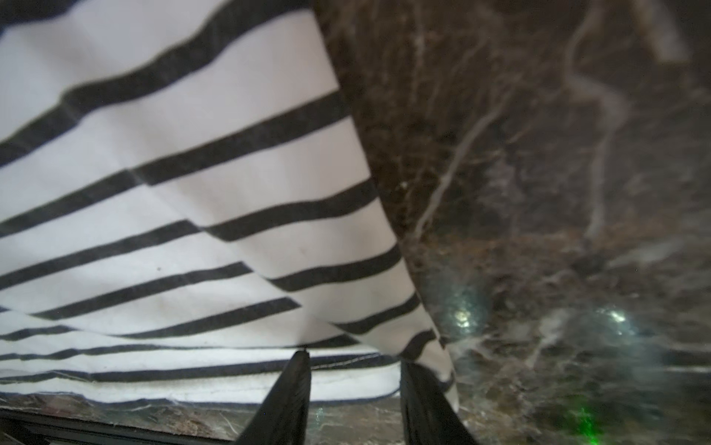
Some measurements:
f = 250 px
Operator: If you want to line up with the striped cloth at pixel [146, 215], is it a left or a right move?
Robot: left
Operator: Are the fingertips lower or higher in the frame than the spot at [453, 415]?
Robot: higher
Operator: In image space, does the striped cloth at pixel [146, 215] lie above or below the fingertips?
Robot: above
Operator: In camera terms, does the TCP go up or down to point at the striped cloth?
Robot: up
